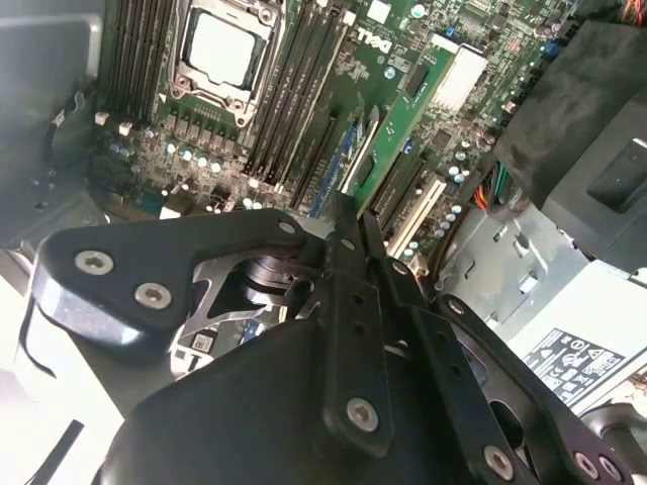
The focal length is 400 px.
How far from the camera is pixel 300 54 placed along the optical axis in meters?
0.297

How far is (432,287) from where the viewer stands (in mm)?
341

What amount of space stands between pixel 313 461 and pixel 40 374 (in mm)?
58

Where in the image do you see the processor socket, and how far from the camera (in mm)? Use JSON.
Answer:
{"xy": [227, 46], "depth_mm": 294}

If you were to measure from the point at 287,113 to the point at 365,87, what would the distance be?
6.5cm

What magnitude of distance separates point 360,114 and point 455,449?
28.4 cm

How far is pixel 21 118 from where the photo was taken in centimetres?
26.3

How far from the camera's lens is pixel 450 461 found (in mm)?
69

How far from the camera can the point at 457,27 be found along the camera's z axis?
0.918 feet

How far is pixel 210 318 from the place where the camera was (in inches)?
4.01

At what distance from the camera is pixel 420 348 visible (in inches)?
3.65

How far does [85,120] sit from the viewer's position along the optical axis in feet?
1.093

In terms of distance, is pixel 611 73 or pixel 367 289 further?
pixel 611 73

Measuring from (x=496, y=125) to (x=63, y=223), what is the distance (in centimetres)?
33.9

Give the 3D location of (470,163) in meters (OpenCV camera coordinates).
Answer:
(0.122, -0.063, 0.329)

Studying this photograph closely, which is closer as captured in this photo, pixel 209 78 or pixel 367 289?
pixel 367 289

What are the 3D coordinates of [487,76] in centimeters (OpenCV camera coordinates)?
(12.3, -12.1, 29.5)

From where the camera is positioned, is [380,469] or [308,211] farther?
[308,211]
